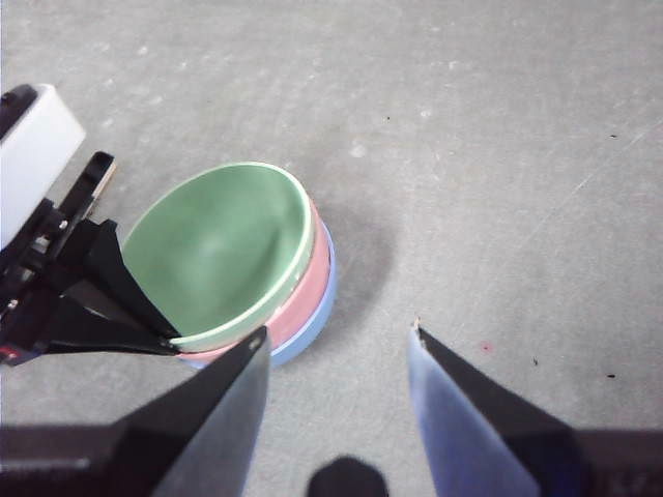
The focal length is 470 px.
Find the depth of the spot at pixel column 99, row 51. Reply in plain English.
Answer: The range from the camera to the spot at pixel column 99, row 51 is 657 millimeters.
How far into the scene is the spot at pixel column 283, row 85, counting from the camera? Reply in plain English.
Answer: The camera sees the spot at pixel column 283, row 85 at a depth of 568 millimeters.
Which of the spot at pixel column 26, row 234 and the spot at pixel column 372, row 298 is the camera farther from? Reply in plain English.
Answer: Out of the spot at pixel column 26, row 234 and the spot at pixel column 372, row 298, the one further from the camera is the spot at pixel column 372, row 298.
Which object, the spot at pixel column 501, row 256 or the spot at pixel column 206, row 89, has more distance to the camera? Reply in plain English.
Answer: Comparing how far the spot at pixel column 501, row 256 and the spot at pixel column 206, row 89 are from the camera, the farther is the spot at pixel column 206, row 89.
What is the distance between the spot at pixel column 501, row 256 and the spot at pixel column 206, row 89, measured point to point? Reply in plain English.
Answer: The actual distance between the spot at pixel column 501, row 256 and the spot at pixel column 206, row 89 is close to 408 millimeters.
Give me the depth of the spot at pixel column 554, row 227. Reply in plain English.
Answer: Measured from the camera, the spot at pixel column 554, row 227 is 415 millimeters away.
Tell me the distance between the spot at pixel column 372, row 298 and the spot at pixel column 283, row 85. Reply in plain English.
Answer: Measured point to point, the spot at pixel column 372, row 298 and the spot at pixel column 283, row 85 are 308 millimeters apart.
